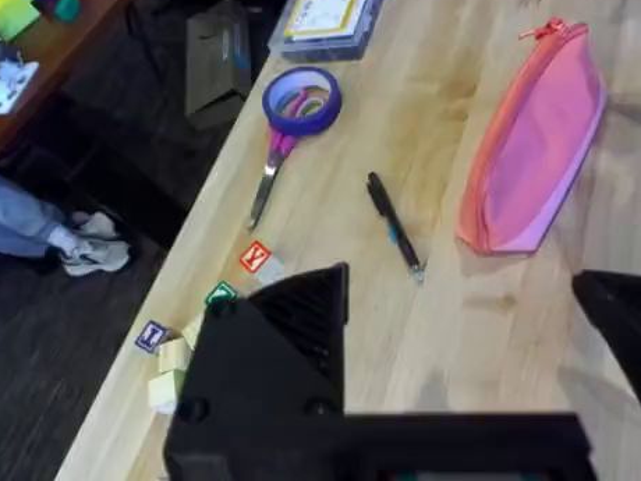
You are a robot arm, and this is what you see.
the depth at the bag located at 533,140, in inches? 16.9 inches.
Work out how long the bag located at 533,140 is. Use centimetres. 22.5 centimetres.
